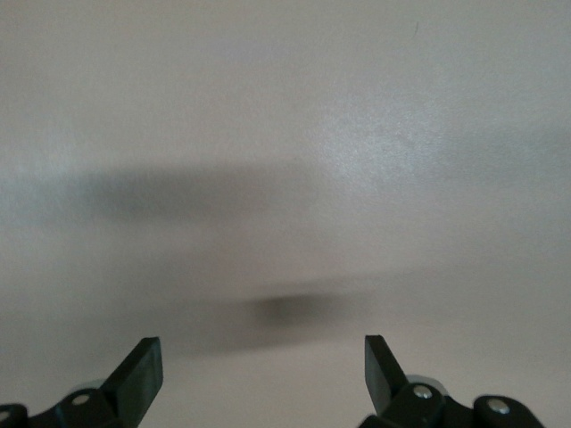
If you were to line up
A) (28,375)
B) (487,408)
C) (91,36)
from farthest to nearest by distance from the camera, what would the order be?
(28,375), (91,36), (487,408)

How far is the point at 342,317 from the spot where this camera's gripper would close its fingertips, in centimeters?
6.7

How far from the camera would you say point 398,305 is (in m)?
0.214

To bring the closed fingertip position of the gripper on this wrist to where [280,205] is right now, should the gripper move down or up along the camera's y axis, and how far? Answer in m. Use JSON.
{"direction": "up", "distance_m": 0.066}

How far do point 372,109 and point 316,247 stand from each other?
87 millimetres

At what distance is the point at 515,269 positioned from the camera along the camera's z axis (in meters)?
0.213

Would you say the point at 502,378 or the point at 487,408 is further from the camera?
the point at 502,378

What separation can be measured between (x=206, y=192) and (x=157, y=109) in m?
0.054

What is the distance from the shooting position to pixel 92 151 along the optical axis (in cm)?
19.5

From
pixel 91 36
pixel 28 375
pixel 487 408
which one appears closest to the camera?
pixel 487 408

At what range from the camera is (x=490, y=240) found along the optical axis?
21.0cm

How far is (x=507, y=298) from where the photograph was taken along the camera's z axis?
21.5cm

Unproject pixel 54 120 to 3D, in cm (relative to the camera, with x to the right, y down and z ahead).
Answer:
(-13.1, -5.3, 19.2)

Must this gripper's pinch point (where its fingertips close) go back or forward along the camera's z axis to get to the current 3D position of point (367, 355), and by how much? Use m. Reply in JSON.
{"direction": "back", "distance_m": 0.020}

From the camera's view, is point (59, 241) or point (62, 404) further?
point (59, 241)

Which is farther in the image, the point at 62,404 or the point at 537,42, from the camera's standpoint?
the point at 537,42

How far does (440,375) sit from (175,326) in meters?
0.171

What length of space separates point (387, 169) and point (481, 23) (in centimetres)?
9.7

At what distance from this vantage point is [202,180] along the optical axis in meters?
0.199

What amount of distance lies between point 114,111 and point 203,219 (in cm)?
7.8

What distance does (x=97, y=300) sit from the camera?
207 millimetres

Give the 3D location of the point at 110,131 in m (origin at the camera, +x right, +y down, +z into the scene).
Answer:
(-0.101, -0.048, 0.194)

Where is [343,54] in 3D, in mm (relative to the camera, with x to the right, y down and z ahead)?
(31, -90, 193)

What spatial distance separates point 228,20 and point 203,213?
0.108 m

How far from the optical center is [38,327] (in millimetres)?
208

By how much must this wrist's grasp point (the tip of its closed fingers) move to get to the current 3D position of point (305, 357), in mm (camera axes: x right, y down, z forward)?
(22, 29, 52)

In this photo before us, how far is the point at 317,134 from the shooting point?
19.8 cm
